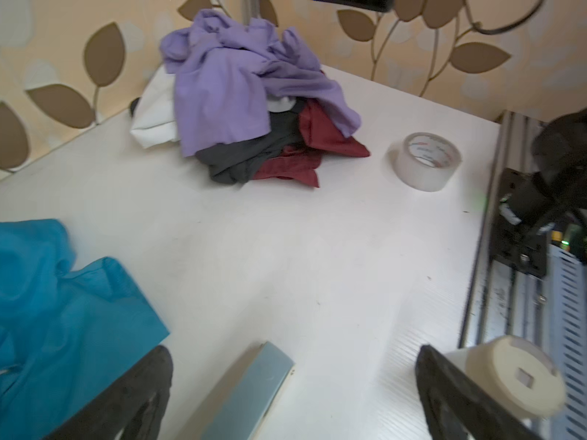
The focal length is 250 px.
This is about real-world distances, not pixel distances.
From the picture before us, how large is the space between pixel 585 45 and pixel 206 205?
0.738 meters

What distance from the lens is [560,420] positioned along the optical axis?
25.0cm

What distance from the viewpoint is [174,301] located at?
1.023 feet

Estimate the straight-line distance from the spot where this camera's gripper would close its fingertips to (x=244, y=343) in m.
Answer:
0.216

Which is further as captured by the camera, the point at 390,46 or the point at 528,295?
the point at 390,46

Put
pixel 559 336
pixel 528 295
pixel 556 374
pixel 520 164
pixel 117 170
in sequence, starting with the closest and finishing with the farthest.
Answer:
pixel 556 374, pixel 559 336, pixel 528 295, pixel 117 170, pixel 520 164

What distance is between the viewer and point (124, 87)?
20.99 inches

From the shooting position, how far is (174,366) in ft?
0.896

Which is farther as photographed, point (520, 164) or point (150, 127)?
point (520, 164)

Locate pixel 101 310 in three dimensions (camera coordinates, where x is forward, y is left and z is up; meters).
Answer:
(0.284, 0.221, -0.097)

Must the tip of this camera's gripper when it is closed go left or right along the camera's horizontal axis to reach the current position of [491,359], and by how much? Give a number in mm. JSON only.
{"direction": "right", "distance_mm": 149}

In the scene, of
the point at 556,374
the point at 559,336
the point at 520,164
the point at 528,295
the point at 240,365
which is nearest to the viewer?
the point at 556,374

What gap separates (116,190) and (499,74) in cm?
80.1

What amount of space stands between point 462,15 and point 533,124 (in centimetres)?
27.2

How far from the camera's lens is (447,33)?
0.542 m

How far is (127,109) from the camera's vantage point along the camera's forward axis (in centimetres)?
54.3

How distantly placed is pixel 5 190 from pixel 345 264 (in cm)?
55.7

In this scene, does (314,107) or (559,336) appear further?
(314,107)

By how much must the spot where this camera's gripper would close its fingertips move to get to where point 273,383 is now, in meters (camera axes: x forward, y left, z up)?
(0.130, 0.018, -0.089)

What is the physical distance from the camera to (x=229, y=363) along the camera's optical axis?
27.5 centimetres

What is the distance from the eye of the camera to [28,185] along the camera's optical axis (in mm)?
412

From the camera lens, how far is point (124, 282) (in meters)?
0.316

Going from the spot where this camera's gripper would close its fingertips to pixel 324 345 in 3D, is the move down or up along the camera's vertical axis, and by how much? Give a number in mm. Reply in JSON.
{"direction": "down", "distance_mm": 86}

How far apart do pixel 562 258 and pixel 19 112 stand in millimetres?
900

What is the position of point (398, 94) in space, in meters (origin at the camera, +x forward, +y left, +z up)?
(0.599, -0.259, 0.288)

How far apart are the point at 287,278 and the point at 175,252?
16.2 cm

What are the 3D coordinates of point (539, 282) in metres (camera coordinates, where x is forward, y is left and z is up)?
(0.333, -0.337, -0.080)
